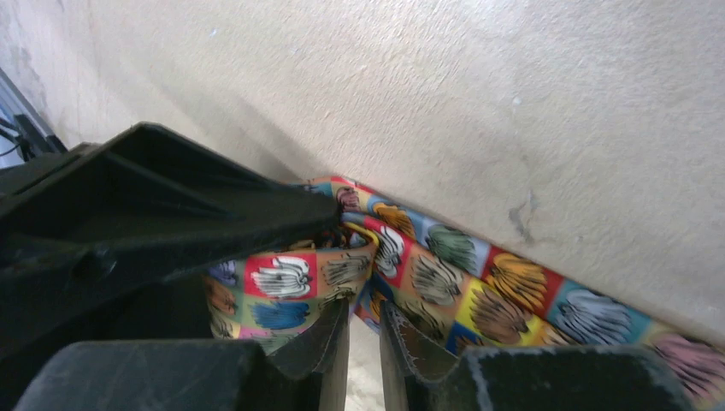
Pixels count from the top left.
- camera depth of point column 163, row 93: 21.9 centimetres
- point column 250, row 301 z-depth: 12.9 centimetres
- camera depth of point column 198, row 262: 11.4 centimetres
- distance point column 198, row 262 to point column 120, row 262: 2.1 centimetres
